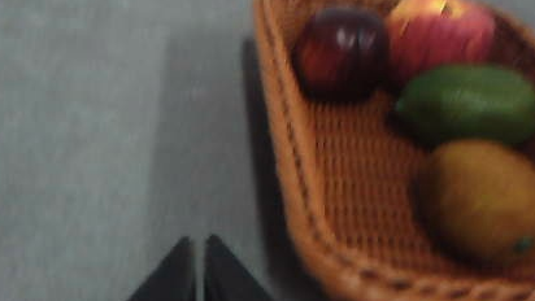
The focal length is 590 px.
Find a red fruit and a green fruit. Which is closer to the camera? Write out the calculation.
Red fruit: pixel (339, 53), depth ≈ 37.4 cm
Green fruit: pixel (455, 101), depth ≈ 33.7 cm
Comparison: 33.7 < 37.4
Closer to the camera: green fruit
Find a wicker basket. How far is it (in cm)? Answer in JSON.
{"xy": [348, 169], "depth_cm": 34.2}
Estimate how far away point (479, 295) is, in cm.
20.7
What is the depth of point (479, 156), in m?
0.28
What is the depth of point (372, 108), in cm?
40.2
